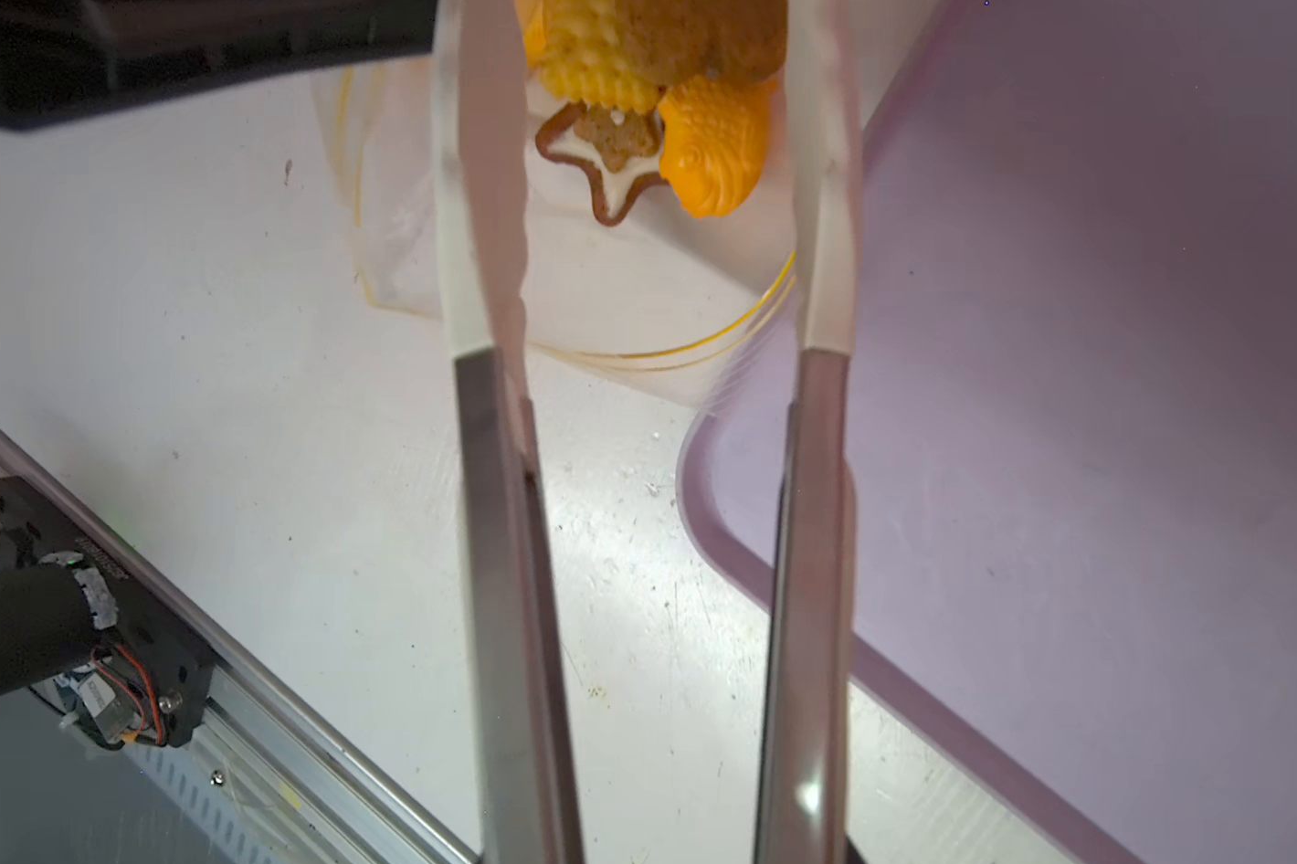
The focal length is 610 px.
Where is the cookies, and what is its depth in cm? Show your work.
Location: (719, 161)
Opposite edges: (663, 149), (769, 146)
Size in pixels = √((769 − 663)² + (149 − 146)²) = 106 px
Physical size ≈ 3.3 cm
Depth = focal length × physical size ÷ size in pixels = 610 × 3.3 ÷ 106 = 19.0 cm
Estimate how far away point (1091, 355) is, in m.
0.183
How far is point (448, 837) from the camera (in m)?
0.310
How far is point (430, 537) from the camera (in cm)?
28.6
